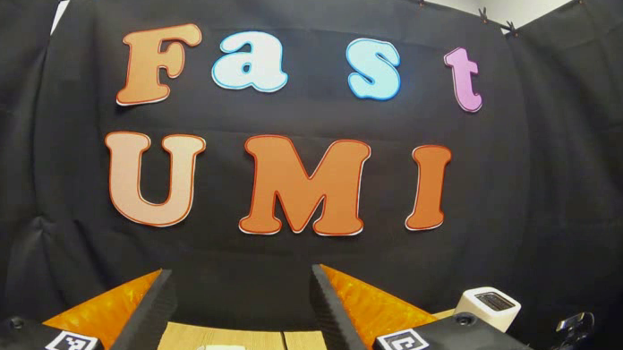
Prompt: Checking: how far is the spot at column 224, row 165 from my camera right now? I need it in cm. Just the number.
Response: 72

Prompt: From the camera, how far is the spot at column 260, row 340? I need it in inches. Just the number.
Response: 28

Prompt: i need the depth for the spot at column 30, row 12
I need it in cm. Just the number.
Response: 46

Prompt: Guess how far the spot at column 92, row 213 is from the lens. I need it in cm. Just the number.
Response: 67

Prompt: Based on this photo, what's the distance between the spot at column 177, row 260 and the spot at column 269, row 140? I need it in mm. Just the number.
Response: 458

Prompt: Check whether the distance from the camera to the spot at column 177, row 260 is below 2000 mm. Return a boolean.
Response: True

